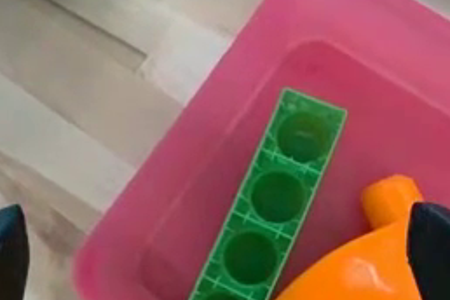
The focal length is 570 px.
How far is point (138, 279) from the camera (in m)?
0.298
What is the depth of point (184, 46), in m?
0.323
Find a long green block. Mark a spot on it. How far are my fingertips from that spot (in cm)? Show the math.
Where the fingertips would meet: pixel (233, 239), depth ≈ 10.9 cm
Long green block: pixel (229, 295), depth ≈ 25.2 cm
Ahead = object depth - fingertip depth = 25.2 - 10.9 = 14.3 cm
Right of the fingertips ≈ 1.2 cm
Down from the fingertips ≈ 5.0 cm
Total distance = √(ahead² + right² + down²) = √(14.3² + 1.2² + 5.0²) = 15.2 cm
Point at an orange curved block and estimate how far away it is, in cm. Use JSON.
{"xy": [353, 292], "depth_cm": 24.5}
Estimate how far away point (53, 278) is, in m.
0.305
